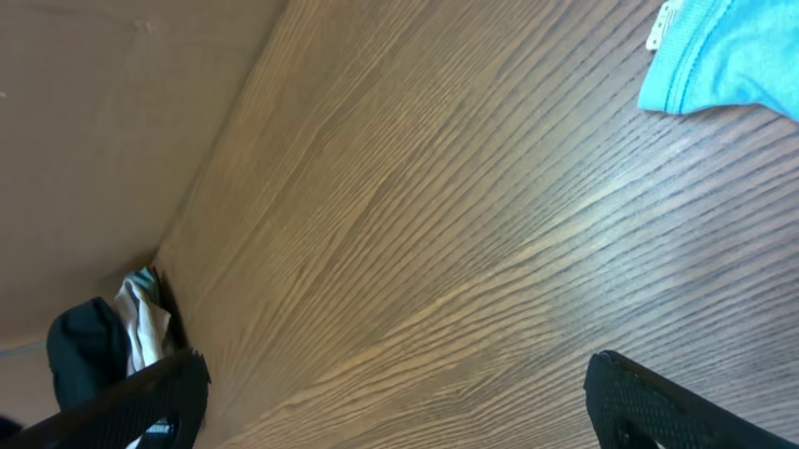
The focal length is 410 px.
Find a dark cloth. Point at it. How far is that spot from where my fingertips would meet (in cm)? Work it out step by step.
Where the fingertips would meet: at (395, 371), depth ≈ 9.5 cm
Dark cloth: at (88, 337), depth ≈ 64.6 cm
Forward = object depth - fingertip depth = 64.6 - 9.5 = 55.1 cm
Right of the fingertips ≈ -49.7 cm
Down from the fingertips ≈ 15.0 cm
Straight-line distance = √(forward² + right² + down²) = √(55.1² + (-49.7)² + 15.0²) = 75.7 cm
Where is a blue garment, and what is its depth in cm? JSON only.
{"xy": [725, 62], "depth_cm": 19.1}
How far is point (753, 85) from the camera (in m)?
0.191
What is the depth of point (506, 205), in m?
0.304
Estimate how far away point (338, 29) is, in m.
0.408
